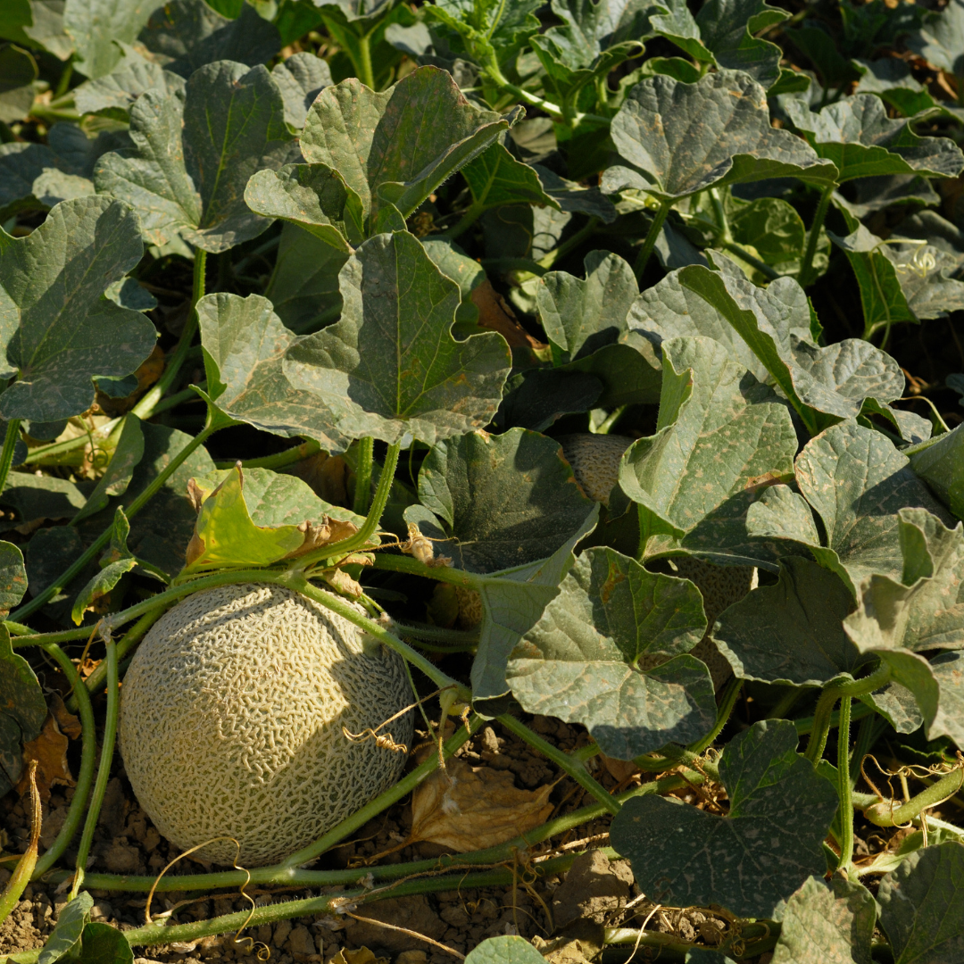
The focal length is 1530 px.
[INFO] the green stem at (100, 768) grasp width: 6 millimeters
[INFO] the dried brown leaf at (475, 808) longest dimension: 74 millimeters
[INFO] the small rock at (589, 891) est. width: 40 millimeters
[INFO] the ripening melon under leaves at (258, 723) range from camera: 770 millimeters
